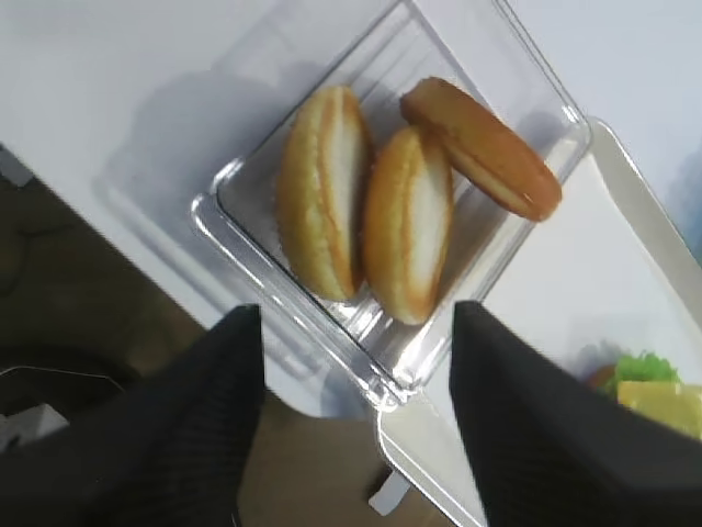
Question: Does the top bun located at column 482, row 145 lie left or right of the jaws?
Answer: right

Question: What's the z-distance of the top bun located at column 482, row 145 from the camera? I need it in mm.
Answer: 231

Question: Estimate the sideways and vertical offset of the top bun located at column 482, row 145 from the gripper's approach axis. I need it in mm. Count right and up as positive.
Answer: 56, 23

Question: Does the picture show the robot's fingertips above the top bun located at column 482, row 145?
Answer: no

